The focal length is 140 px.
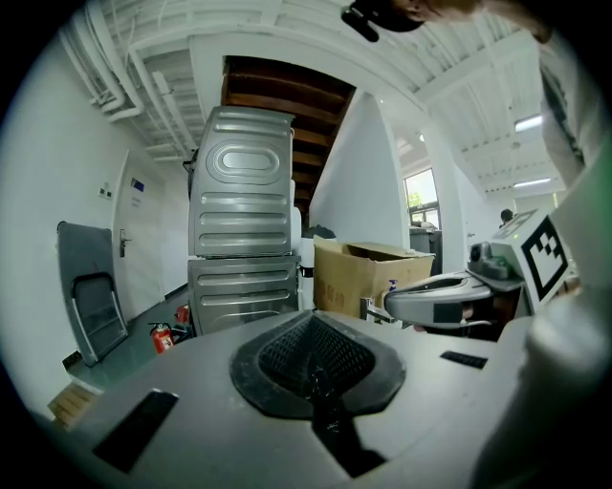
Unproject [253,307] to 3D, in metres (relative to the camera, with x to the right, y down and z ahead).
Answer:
(-0.253, 0.294, 0.606)

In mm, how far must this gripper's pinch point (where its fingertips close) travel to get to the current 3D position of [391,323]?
431

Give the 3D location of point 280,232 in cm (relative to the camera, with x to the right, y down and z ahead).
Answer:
(-13.2, -5.0, 66.3)

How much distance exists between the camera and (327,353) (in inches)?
3.11

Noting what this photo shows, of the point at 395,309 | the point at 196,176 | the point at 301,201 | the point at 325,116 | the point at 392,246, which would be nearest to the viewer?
the point at 395,309

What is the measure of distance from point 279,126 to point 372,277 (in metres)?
0.89

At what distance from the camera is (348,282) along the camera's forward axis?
24.56 inches

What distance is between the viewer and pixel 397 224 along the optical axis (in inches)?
37.83

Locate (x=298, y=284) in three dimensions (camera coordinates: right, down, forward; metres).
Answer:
(-0.053, 0.212, 0.725)

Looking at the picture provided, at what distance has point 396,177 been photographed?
0.93 meters

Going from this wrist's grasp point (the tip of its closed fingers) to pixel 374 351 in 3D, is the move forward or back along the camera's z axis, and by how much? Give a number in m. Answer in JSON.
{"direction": "back", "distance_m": 0.059}

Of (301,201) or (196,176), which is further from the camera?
(301,201)

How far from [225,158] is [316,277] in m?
0.84

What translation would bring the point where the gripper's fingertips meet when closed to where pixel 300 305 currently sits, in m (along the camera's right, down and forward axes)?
(-0.050, 0.264, 0.590)

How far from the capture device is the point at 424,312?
10.7 cm

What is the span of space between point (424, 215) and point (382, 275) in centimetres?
664.8

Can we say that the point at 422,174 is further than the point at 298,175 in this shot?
Yes

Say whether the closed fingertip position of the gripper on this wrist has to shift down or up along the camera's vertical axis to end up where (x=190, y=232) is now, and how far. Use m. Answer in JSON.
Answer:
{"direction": "up", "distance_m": 0.098}

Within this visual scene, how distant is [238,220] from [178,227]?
2786mm

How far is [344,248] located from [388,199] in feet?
1.72

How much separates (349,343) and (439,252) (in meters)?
1.94

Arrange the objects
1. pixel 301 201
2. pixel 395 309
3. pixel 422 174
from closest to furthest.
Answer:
pixel 395 309
pixel 301 201
pixel 422 174

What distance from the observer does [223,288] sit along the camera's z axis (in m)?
0.56

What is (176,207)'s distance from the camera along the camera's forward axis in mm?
2102

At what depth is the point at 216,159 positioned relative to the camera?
0.54m

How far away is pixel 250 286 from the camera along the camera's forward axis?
604mm

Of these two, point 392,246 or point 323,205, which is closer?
point 392,246
